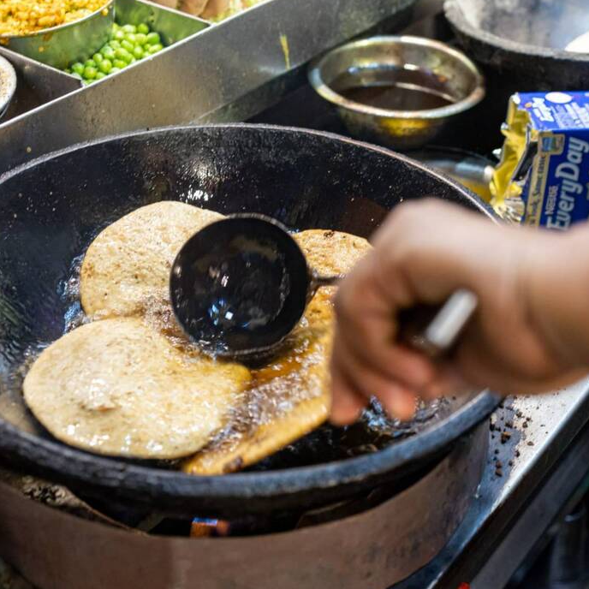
<question>What length does the metal bowl at (x=396, y=62) have? A rough figure will do. Write numbers in words.</question>
<answer>One hundred sixty-three millimetres</answer>
<question>In the real world, how wide is the metal ladle at (x=270, y=291)? A rough figure will do. Write numbers in words.</question>
<answer>Eighty-three millimetres</answer>
<question>depth from camera for the metal ladle at (x=270, y=291)
A rough figure will do. Write numbers in words.</question>
<answer>Seven hundred two millimetres</answer>
<question>distance from camera to the metal bowl at (x=396, y=62)? A rough figure will do. Write numbers in words.</question>
<answer>One thousand one hundred twenty-three millimetres</answer>
